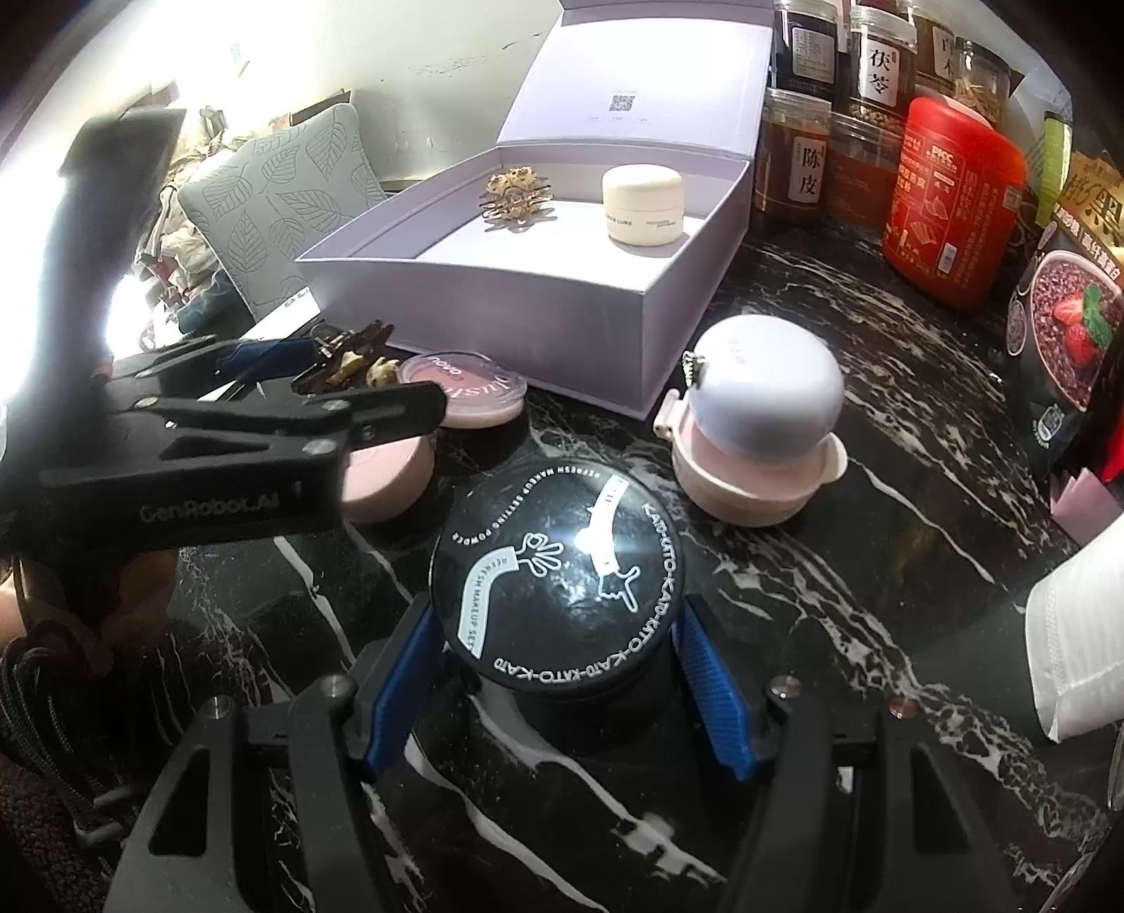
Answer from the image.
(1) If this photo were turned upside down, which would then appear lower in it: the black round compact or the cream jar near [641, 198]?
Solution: The cream jar.
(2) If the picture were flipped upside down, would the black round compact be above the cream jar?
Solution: Yes.
